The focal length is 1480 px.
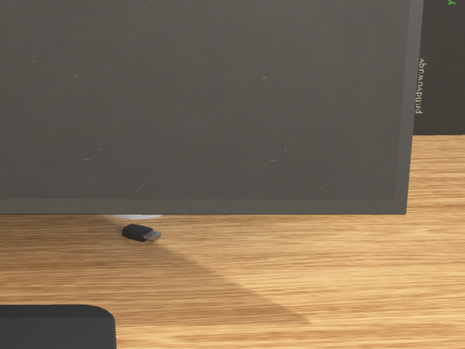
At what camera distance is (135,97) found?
3.150 ft

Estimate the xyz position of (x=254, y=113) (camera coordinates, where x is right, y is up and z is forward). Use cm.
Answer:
(1.5, 4.0, 97.2)

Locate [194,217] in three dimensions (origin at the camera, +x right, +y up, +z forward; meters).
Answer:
(-0.034, -0.038, 1.310)

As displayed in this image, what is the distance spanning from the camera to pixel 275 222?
1.30 m

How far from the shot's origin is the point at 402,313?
113.1 cm

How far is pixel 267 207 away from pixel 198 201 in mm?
47

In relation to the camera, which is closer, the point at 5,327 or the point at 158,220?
the point at 5,327

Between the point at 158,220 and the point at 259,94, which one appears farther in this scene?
the point at 158,220

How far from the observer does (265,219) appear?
131.0cm

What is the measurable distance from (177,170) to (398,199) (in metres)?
0.15

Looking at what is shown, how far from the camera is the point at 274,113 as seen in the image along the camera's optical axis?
0.97m

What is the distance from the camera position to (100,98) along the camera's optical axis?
3.143 ft

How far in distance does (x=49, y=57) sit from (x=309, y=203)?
20.0 cm

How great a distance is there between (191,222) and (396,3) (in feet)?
1.31

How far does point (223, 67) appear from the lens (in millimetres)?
959

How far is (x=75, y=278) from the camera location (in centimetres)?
117.0
